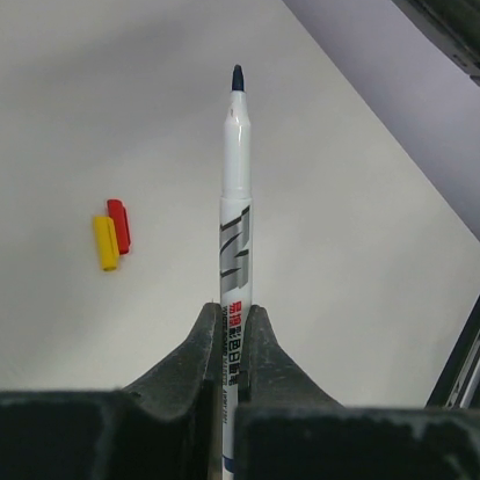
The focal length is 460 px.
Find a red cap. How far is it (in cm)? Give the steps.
Position in the image: (118, 225)
Edges: (112, 198), (128, 250)
Size in pixels = √((128 − 112)² + (250 − 198)²) = 54 px
Actual size ≈ 4.2 cm
Depth = focal length × actual size / size in pixels = 460 × 4.2 / 54 = 35.8 cm
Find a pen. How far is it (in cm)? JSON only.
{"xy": [234, 203], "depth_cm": 13.1}
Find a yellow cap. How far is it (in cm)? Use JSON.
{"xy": [104, 242], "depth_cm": 32.6}
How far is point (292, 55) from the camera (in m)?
0.54
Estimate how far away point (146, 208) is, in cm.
36.3
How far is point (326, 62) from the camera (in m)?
0.57
